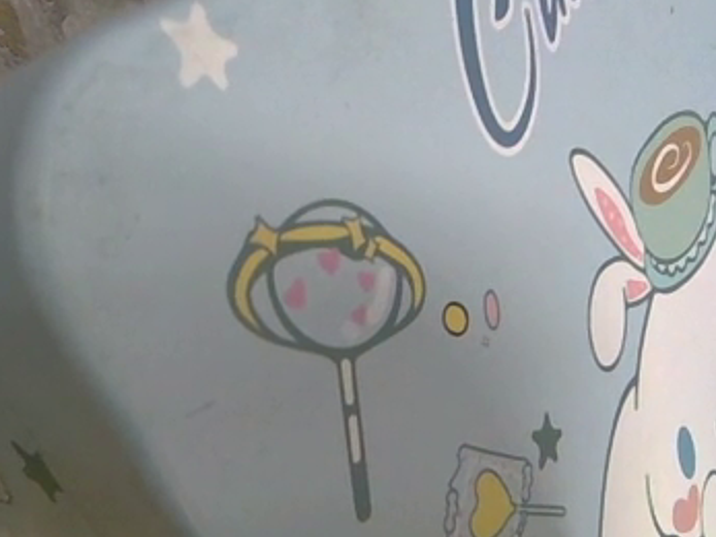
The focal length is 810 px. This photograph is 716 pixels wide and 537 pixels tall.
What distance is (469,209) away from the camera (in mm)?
76

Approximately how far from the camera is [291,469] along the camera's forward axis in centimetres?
5.9

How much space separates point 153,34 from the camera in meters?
0.053

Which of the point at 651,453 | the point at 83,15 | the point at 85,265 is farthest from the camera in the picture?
the point at 83,15

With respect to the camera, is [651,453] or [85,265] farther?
[651,453]

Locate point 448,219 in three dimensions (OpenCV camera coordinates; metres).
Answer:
(0.008, -0.004, 0.073)

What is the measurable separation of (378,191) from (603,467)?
4.9 cm

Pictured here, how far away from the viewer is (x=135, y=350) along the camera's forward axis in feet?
0.161

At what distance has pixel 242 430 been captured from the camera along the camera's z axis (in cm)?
5.5

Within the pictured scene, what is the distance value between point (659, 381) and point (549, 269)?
0.103 ft

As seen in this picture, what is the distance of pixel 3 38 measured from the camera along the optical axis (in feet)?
0.393

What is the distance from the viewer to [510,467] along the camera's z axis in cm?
8.0

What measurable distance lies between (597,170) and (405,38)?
3.4cm

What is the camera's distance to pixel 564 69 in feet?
0.297

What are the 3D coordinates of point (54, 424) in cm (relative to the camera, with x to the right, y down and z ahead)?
(-2.2, 1.1, 5.5)

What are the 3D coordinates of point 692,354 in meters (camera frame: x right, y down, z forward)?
(0.045, 0.012, 0.116)

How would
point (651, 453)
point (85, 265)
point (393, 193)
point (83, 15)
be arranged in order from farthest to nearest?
point (83, 15) → point (651, 453) → point (393, 193) → point (85, 265)

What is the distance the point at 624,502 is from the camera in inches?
3.88

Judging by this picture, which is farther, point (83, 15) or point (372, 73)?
point (83, 15)

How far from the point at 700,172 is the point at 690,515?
0.047 m

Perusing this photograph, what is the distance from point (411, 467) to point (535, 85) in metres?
0.041

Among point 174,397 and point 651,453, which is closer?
point 174,397

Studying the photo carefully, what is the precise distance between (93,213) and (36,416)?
0.019 m
